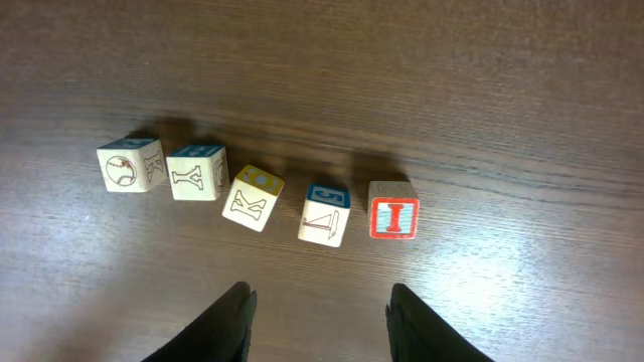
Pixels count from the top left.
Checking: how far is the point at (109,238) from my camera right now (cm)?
Around 27.2cm.
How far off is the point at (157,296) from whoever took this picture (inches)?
I'd estimate 11.4in.
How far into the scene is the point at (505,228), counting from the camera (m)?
It's 0.242m away.
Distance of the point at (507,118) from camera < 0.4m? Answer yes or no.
Yes.
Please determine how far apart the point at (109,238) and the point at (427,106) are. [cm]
Roughly 27.3cm in a straight line.
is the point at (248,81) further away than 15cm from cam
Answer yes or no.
Yes.
